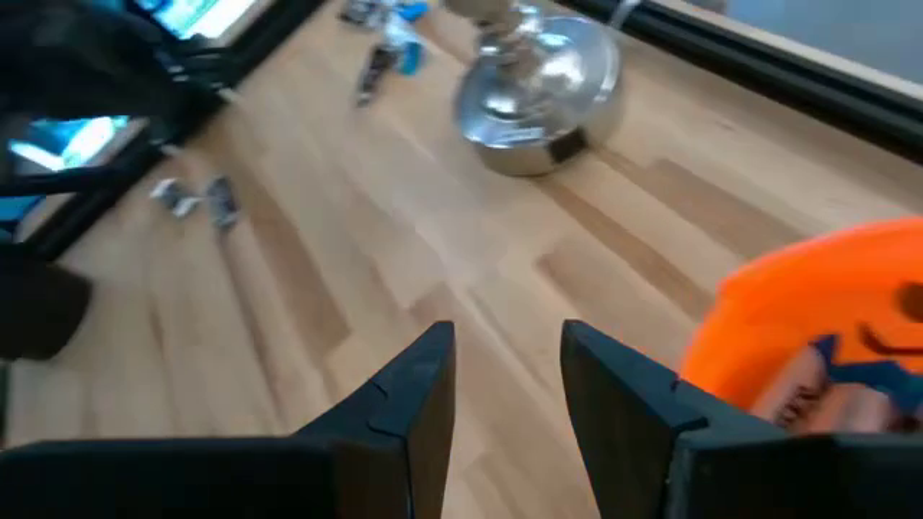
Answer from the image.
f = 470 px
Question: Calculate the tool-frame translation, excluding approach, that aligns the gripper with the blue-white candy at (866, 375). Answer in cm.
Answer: 15.7 cm to the right, then 5.9 cm down

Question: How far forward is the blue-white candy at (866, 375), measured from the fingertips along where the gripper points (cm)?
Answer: about 7.0 cm

